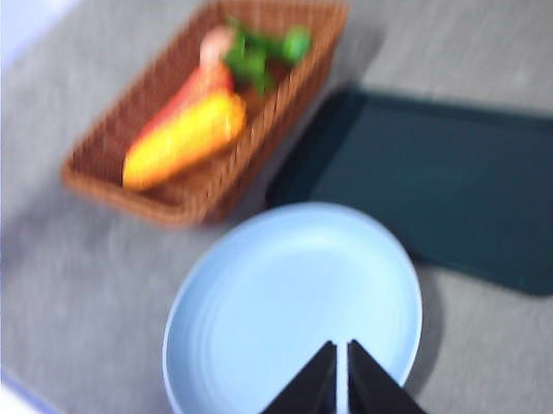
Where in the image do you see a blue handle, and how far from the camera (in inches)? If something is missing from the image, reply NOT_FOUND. NOT_FOUND
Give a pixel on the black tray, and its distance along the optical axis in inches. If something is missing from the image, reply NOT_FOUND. x=466, y=181, 15 inches
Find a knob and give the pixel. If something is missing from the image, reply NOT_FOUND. NOT_FOUND
